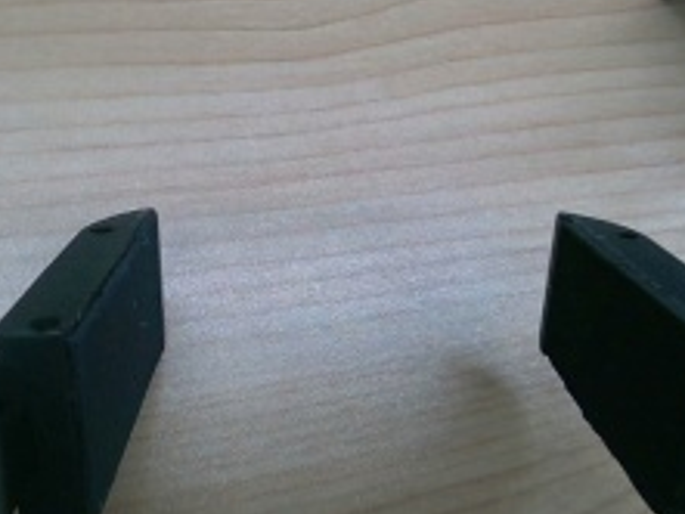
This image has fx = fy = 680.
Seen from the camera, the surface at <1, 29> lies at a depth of 0.128 m.
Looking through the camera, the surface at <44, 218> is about 0.113 m away.
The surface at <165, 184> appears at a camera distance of 0.121 m.
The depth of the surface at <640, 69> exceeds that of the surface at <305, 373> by 0.047 m.
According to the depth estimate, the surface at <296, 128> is 0.132 m from the camera.
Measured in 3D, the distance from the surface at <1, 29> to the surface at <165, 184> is 0.049 m.
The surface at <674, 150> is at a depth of 0.149 m.
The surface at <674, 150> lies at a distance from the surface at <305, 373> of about 0.096 m.
